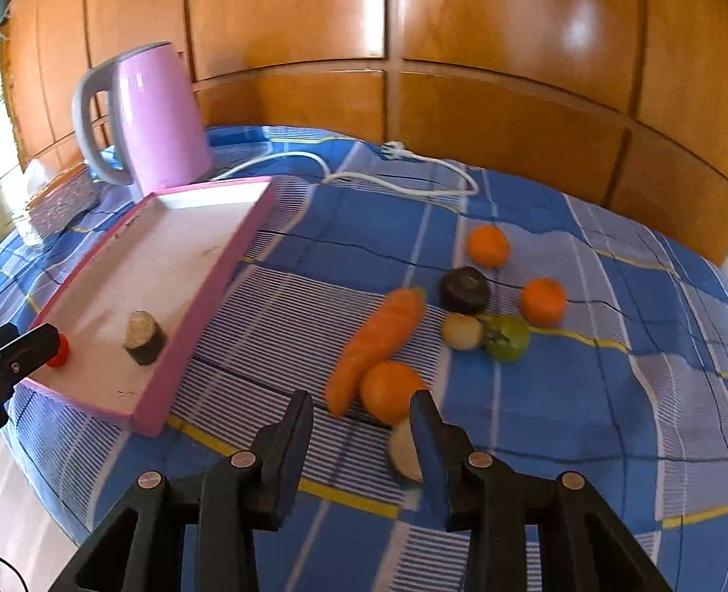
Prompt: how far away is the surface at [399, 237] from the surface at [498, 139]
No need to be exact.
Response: 275 mm

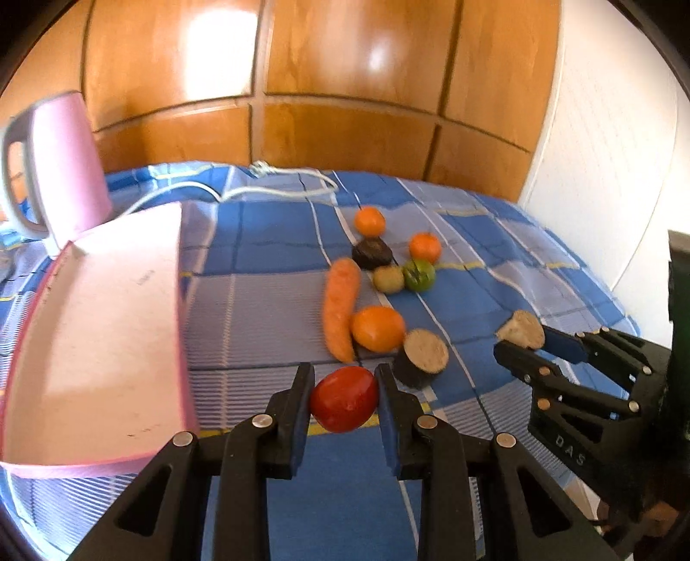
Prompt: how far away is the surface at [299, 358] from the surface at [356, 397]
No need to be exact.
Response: 83 mm

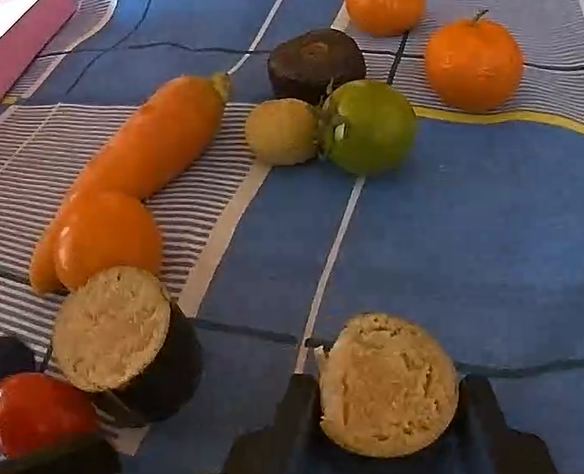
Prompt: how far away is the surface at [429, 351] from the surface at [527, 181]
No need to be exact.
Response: 86 mm

